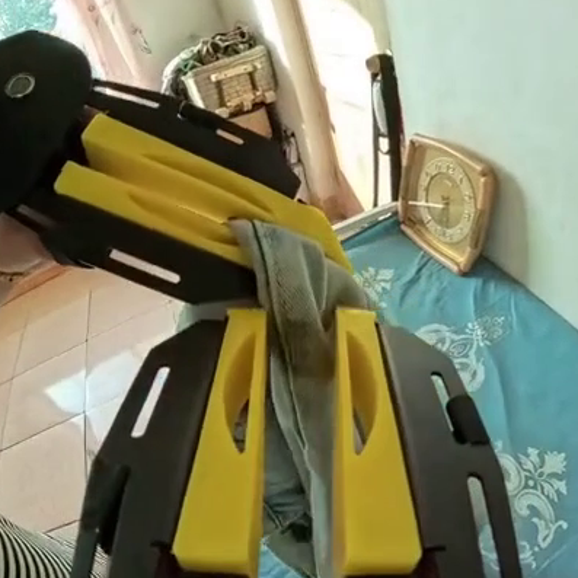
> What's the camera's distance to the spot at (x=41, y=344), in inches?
115 in
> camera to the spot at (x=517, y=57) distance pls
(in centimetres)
80 cm
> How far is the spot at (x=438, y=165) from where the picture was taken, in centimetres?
120 cm
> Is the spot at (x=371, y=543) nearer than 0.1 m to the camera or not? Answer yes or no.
yes
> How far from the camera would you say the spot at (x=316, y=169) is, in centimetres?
254 cm
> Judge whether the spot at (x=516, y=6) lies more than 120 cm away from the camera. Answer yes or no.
no
